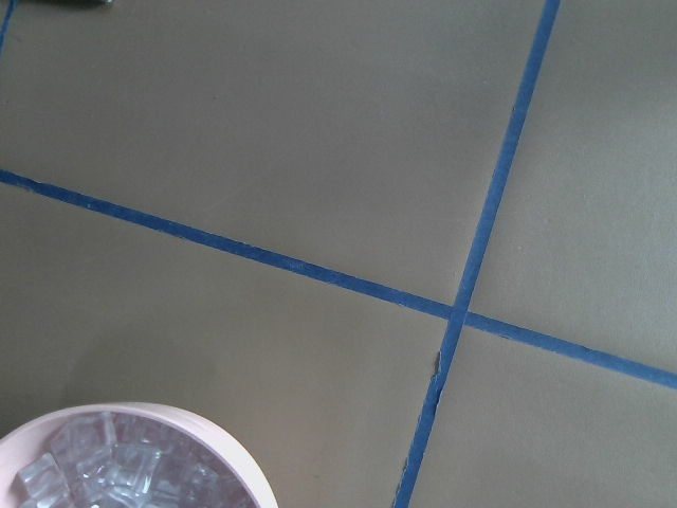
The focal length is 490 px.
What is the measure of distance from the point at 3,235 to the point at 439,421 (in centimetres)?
36.0

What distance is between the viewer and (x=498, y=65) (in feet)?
1.161

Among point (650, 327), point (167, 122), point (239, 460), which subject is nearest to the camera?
point (239, 460)

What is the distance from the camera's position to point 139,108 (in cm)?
37.6

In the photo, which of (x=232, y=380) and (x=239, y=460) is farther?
(x=232, y=380)

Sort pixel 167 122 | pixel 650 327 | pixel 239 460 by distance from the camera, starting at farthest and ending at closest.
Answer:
1. pixel 167 122
2. pixel 650 327
3. pixel 239 460

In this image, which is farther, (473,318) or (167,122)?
(167,122)

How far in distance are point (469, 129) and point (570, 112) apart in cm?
7.2

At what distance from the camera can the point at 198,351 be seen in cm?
36.3

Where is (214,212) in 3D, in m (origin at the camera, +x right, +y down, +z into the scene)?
(-0.094, -0.030, 0.367)

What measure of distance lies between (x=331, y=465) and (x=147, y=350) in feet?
0.524

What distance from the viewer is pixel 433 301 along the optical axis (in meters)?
0.350

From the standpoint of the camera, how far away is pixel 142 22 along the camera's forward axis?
1.245ft

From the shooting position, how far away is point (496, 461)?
1.121 feet

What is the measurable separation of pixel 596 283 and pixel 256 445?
10.53 inches

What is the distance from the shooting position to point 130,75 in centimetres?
37.8

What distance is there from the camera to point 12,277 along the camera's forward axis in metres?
0.379

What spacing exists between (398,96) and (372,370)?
20.0cm

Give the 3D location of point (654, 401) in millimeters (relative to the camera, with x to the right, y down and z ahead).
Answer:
(216, 102, 334)

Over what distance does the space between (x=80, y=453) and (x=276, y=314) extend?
14.9cm

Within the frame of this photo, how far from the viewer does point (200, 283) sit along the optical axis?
36.6cm

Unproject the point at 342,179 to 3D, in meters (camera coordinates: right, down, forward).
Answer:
(0.002, -0.054, 0.360)
